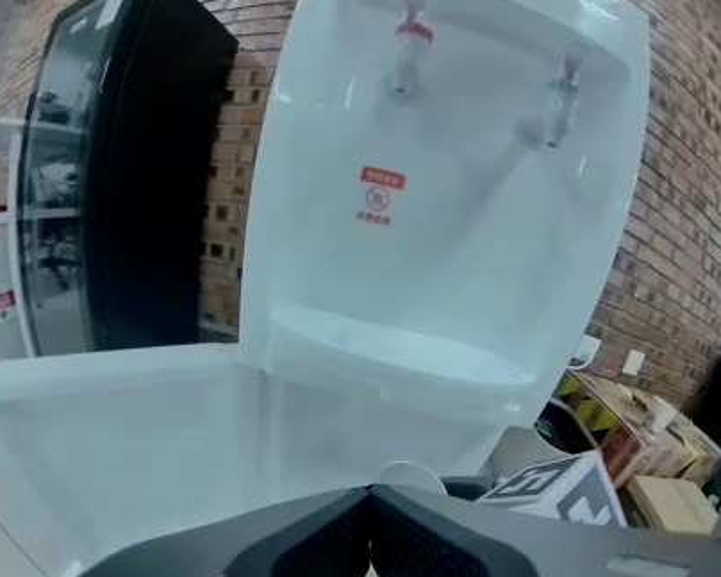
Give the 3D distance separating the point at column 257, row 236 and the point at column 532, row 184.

The distance separating the point at column 257, row 236 and the point at column 532, row 184 is roughly 19.3 cm.

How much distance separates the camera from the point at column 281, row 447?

The point at column 281, row 447 sits 26.5 cm from the camera.

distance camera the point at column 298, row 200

The distance from the camera to the point at column 298, row 200 comes out to 18.4 cm.

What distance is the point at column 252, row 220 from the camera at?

As far as I can tell, the point at column 252, row 220 is 18.4 cm from the camera.

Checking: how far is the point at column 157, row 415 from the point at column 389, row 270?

From the point at column 157, row 415 to the point at column 389, row 270 it is 23.9 cm.

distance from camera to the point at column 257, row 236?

In this image, the depth of the point at column 257, row 236 is roughly 18.7 cm.

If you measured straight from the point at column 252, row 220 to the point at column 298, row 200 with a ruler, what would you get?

The segment joining the point at column 252, row 220 and the point at column 298, row 200 has a length of 3.5 cm.

